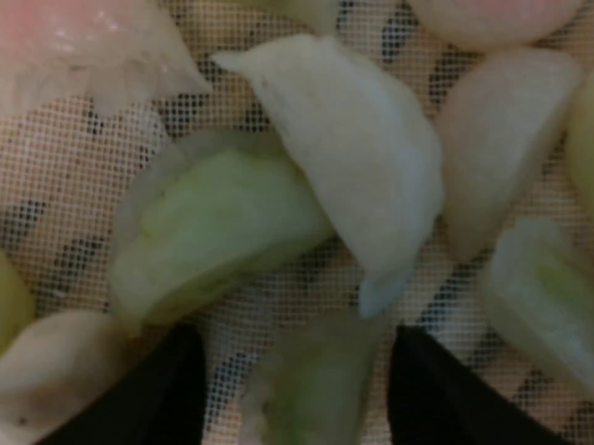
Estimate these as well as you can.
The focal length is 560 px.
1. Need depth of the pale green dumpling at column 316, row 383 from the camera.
From the lens, the pale green dumpling at column 316, row 383 is about 103 mm away.
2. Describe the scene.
Several pale, dumpling-like pieces in white, green and pink lie scattered on a light woven surface with dark marks. Two dark, blurry gripper fingers reach in from the bottom edge.
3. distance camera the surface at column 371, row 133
The surface at column 371, row 133 lies at roughly 97 mm from the camera.
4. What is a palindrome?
A palindrome is a word or phrase that reads the same forwards and backwards.
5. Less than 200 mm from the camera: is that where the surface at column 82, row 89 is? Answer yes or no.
yes
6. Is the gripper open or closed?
It is open.
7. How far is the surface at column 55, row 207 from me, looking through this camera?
From the lens, the surface at column 55, row 207 is about 114 mm away.
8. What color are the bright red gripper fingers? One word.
Black
